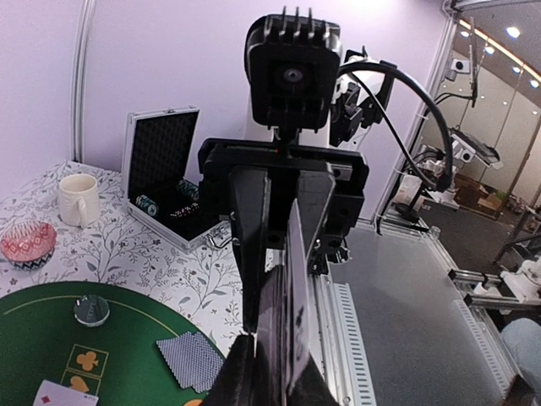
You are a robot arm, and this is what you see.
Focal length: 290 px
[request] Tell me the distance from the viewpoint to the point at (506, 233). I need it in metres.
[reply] About 3.57 metres.
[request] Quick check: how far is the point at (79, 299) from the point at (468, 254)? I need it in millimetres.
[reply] About 3357 millimetres.
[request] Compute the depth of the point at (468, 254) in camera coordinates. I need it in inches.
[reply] About 102 inches.
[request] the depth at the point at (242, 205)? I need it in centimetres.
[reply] About 14 centimetres.
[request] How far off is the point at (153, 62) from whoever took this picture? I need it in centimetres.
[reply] About 70 centimetres.
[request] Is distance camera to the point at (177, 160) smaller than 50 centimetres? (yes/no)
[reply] No.
